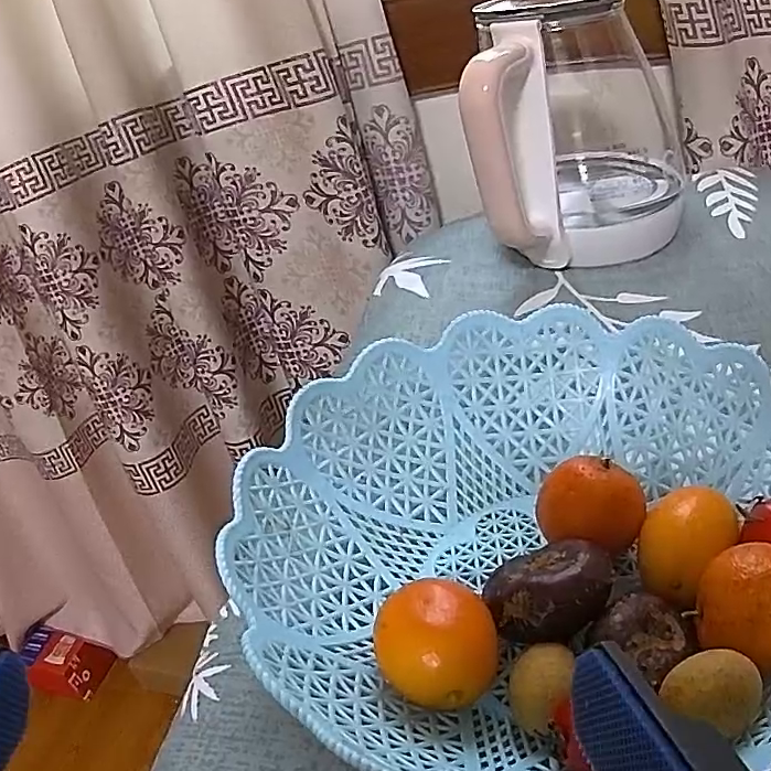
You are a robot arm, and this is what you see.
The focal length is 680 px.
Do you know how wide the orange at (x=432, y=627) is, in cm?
3.7 cm.
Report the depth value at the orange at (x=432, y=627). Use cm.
18.7 cm.
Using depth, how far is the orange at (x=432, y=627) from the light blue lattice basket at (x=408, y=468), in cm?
9.5 cm.
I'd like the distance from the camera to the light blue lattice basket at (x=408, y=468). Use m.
0.271 m.
